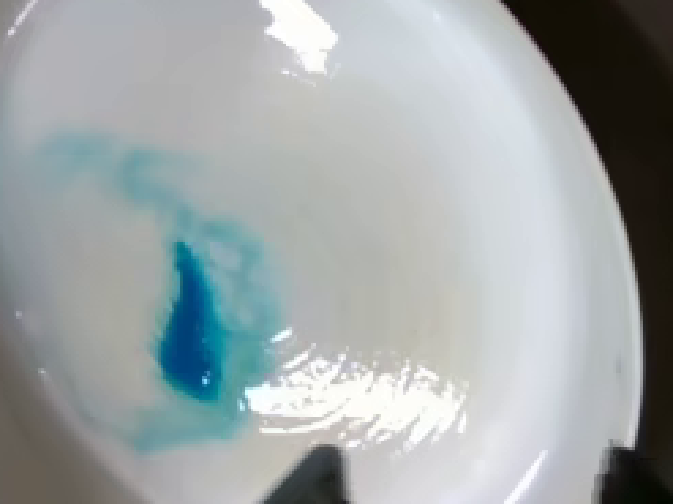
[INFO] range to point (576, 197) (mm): 164
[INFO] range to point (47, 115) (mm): 222
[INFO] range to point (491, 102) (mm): 168
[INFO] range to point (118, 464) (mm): 245
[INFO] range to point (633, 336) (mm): 157
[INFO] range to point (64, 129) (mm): 221
